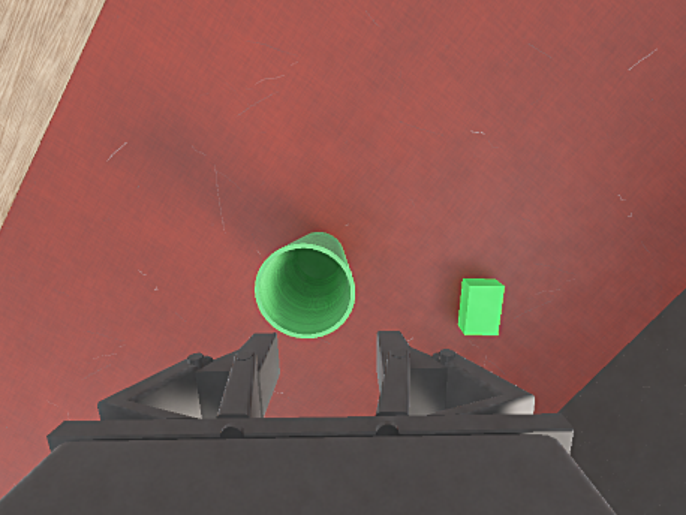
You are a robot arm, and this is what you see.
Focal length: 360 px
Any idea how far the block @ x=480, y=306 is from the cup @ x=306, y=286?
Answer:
16.0 centimetres.
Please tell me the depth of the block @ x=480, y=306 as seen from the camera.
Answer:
32.4 centimetres.
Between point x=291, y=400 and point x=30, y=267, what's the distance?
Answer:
28.7 centimetres.
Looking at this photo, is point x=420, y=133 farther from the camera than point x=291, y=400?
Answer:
Nope.
